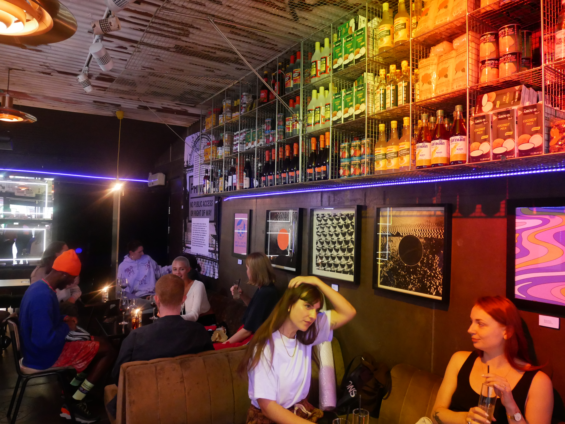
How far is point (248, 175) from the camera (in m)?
3.388
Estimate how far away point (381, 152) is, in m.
2.130
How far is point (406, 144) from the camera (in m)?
2.002
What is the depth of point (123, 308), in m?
3.063
